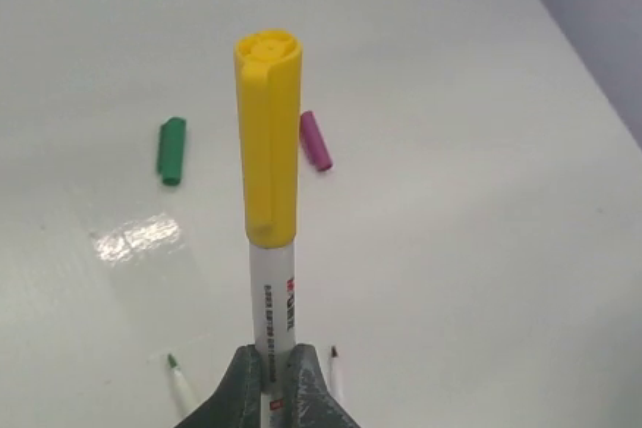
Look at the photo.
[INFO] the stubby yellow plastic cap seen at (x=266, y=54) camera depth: 9.6 cm
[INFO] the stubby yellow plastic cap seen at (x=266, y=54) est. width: 1.0 cm
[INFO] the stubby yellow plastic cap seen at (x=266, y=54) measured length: 4.1 cm
